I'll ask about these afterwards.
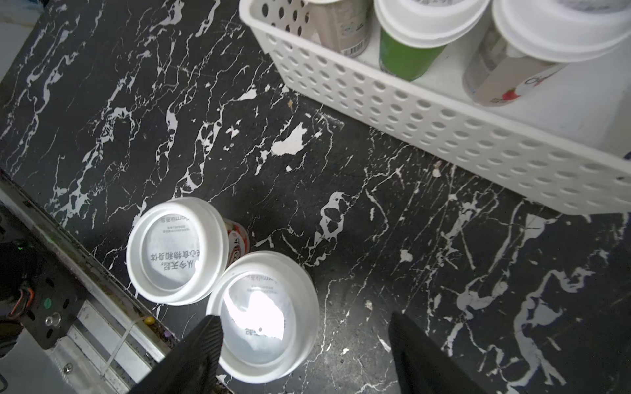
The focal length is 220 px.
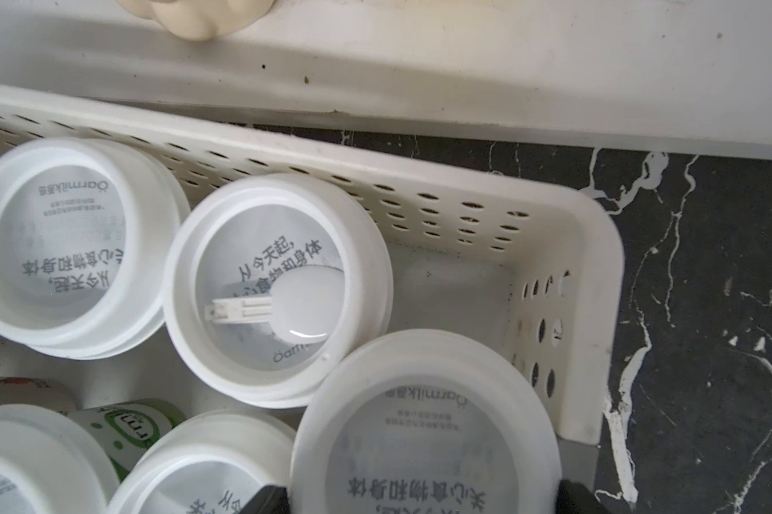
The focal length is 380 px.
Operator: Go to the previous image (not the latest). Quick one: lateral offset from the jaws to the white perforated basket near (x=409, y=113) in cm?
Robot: Roughly 7.0 centimetres right for the white perforated basket near (x=409, y=113).
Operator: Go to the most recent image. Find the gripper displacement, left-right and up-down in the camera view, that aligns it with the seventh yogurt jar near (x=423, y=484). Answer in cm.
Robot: 0.0 centimetres left and 1.6 centimetres up, then it's aligned.
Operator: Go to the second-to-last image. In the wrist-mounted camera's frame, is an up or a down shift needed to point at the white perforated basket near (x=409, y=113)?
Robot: I'd say up.
